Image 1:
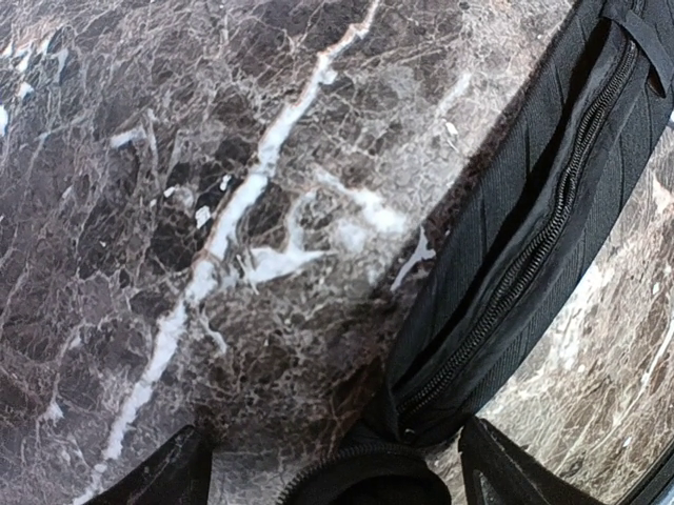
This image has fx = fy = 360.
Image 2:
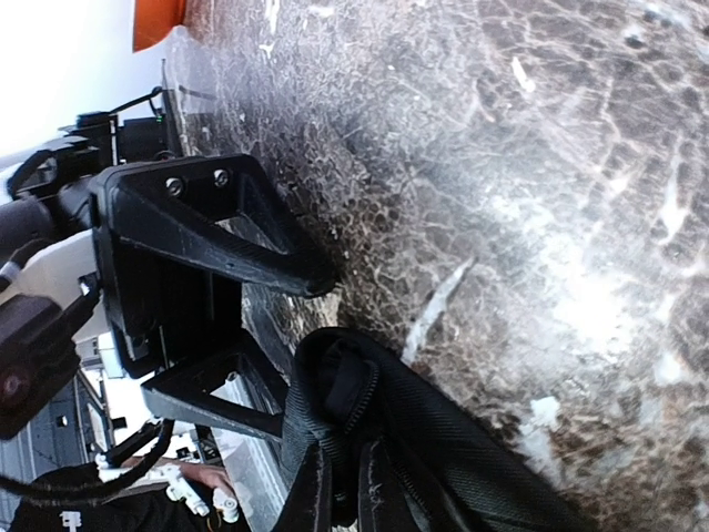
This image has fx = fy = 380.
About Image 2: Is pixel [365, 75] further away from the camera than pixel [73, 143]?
nope

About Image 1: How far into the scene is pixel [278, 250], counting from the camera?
That's 9.1 cm.

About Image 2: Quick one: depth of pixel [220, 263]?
Around 10.7 cm.

